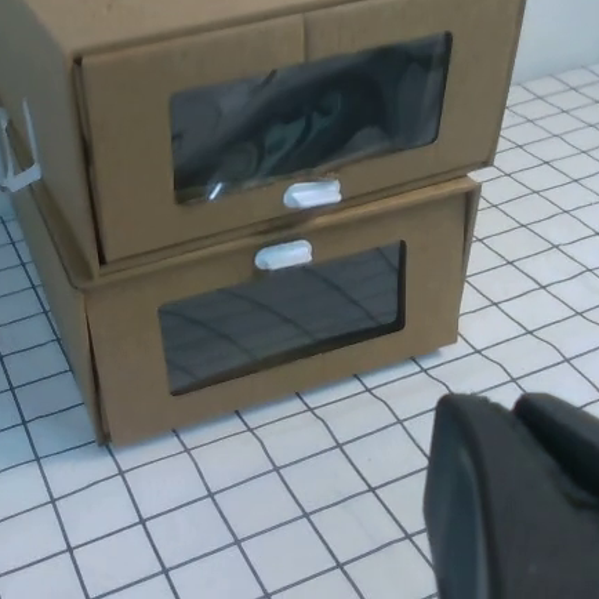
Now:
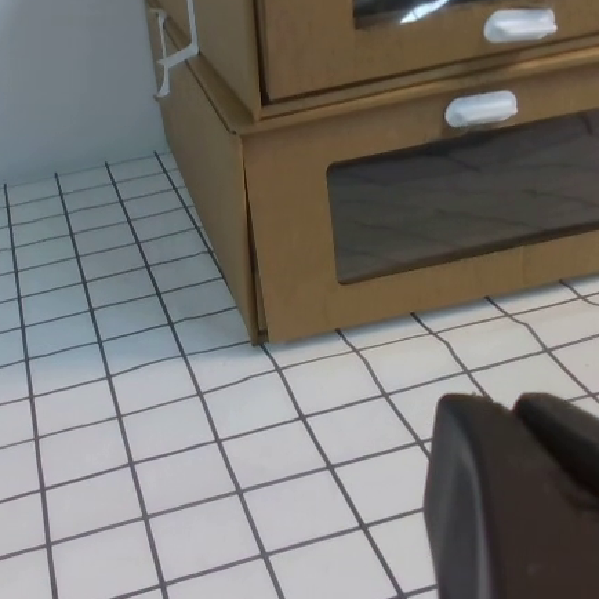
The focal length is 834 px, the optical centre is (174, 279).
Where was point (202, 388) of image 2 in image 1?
[54, 494]
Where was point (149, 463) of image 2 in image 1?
[9, 576]
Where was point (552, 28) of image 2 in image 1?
[338, 197]
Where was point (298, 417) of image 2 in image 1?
[139, 521]
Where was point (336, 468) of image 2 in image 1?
[169, 572]
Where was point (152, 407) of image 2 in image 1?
[10, 517]
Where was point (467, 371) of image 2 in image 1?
[276, 469]
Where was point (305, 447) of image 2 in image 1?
[145, 552]
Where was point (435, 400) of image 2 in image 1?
[251, 500]
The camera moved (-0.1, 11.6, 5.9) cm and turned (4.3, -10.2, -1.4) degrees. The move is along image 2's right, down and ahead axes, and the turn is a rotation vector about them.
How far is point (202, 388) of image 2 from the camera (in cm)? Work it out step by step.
Same point in image 1: (54, 494)
Lens distortion: small
Without the rotation = (54, 494) rotated by (-4.3, 10.2, 1.4) degrees = (196, 558)
Parallax in y = 558 − 388 = 170 px
Pixels from centre = 558 − 279 = 279 px
Depth = (focal length × move down − pixels from centre × move ahead) / parallax = (834 × 11.6 − 279 × 5.9) / 170 = (9674.4 − 1646.1) / 170 = 8028.3 / 170 = 47.2 cm
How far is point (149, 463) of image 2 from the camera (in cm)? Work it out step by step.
Same point in image 1: (9, 576)
Lens distortion: small
Without the rotation = (9, 576) rotated by (-4.3, 10.2, 1.4) degrees = (149, 639)
Parallax in y = 639 − 463 = 176 px
Pixels from centre = 639 − 279 = 360 px
Depth = (focal length × move down − pixels from centre × move ahead) / parallax = (834 × 11.6 − 360 × 5.9) / 176 = (9674.4 − 2124) / 176 = 7550.4 / 176 = 42.9 cm
